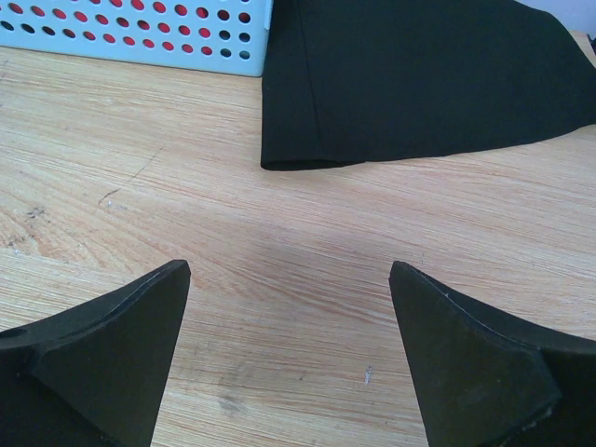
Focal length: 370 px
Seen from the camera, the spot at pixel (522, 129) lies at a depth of 0.306 m.
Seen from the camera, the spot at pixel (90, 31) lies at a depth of 0.272 m.
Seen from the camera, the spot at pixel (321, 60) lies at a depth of 0.283 m.
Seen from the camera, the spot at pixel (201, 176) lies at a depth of 0.253 m.
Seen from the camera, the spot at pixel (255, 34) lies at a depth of 0.269 m.
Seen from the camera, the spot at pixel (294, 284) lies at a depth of 0.221 m.
